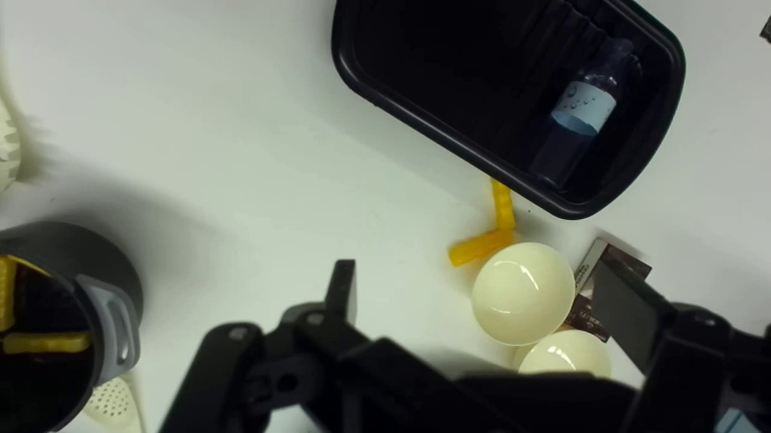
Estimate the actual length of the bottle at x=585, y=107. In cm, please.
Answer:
11.8 cm
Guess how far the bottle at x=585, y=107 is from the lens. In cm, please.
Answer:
30.7 cm
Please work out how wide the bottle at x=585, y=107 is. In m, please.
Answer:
0.034 m
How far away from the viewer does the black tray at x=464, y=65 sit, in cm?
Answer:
32.4 cm
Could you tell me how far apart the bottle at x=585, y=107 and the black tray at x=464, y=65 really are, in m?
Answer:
0.090 m
